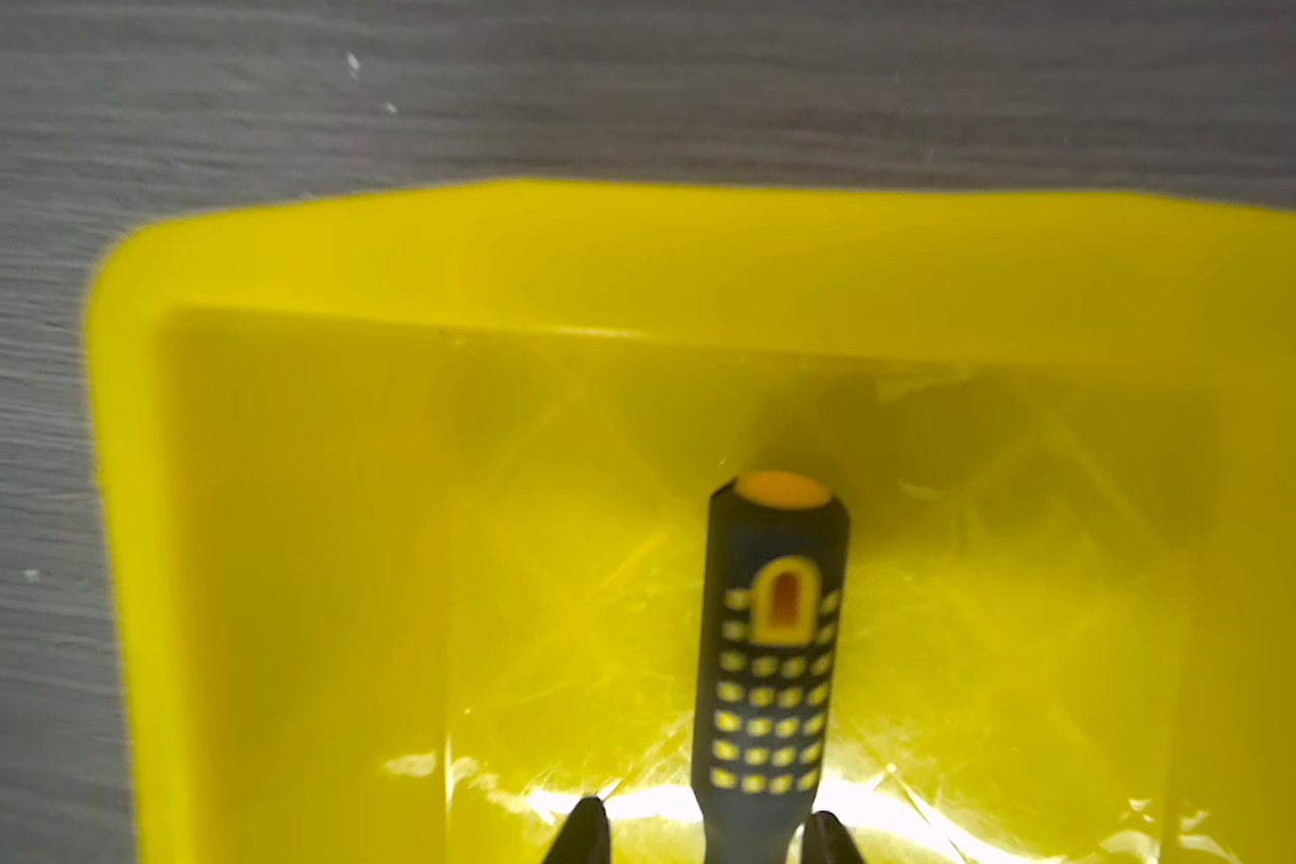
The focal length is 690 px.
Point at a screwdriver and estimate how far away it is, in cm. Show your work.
Pixel: (780, 528)
Endpoints: (693, 760), (820, 769)
Apparent size = sqrt((820 - 693)^2 + (769 - 760)^2) = 127 px
True size: about 2.3 cm
Depth = focal length * true size / apparent size = 690 * 2.3 / 127 = 12.5 cm
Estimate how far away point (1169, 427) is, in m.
0.13
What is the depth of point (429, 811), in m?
0.16
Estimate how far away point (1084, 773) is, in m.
0.14
